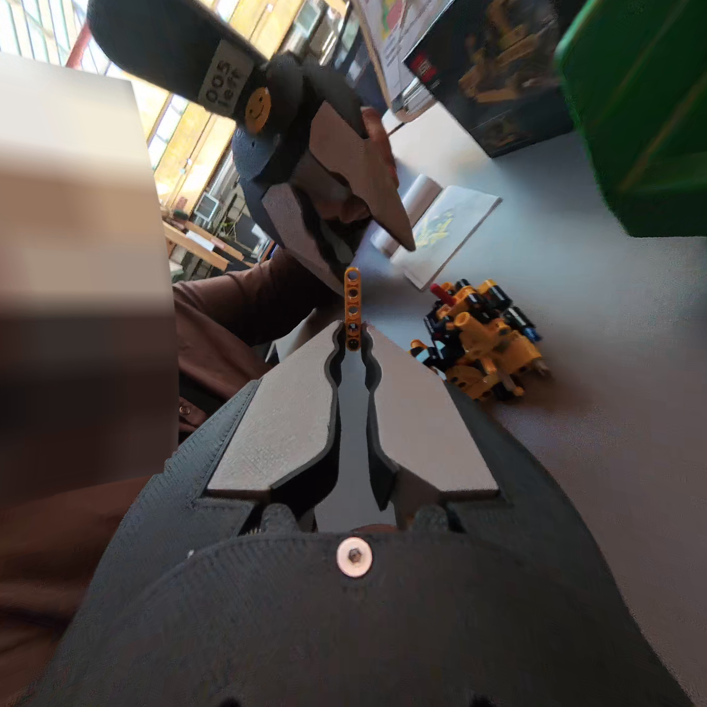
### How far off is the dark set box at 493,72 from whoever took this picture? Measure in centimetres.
That's 21.7 centimetres.

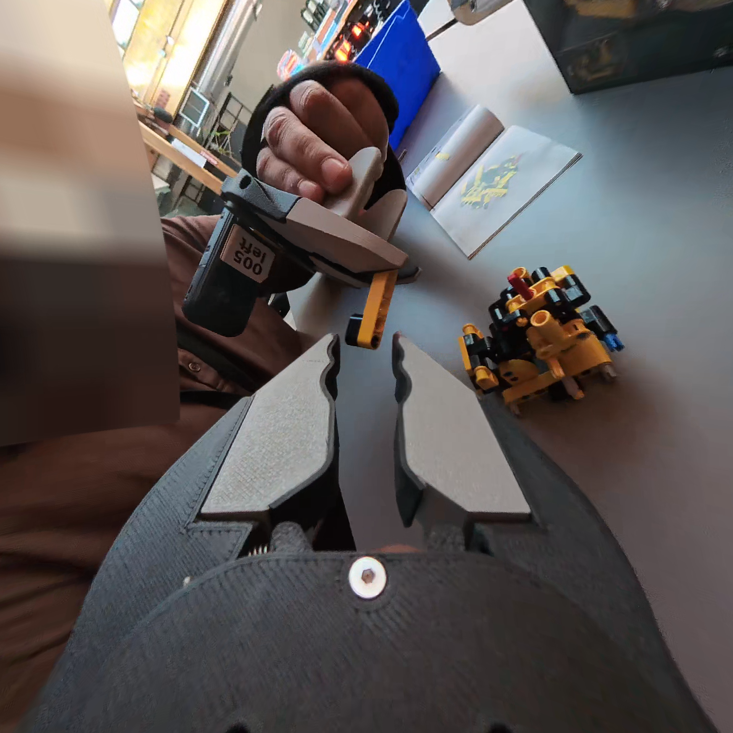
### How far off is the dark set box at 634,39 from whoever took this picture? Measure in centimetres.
That's 19.1 centimetres.

